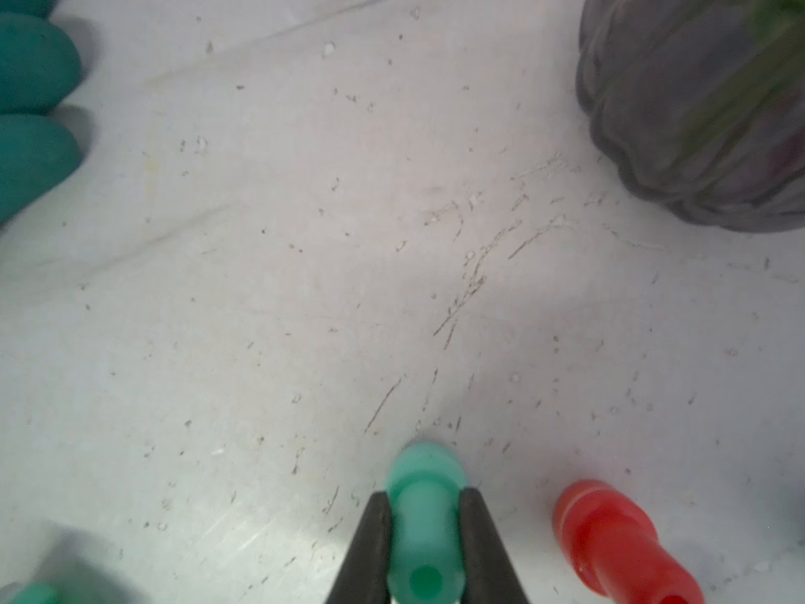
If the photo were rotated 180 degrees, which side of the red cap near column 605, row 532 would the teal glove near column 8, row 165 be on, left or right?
right

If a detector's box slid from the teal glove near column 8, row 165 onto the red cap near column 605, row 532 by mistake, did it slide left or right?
right

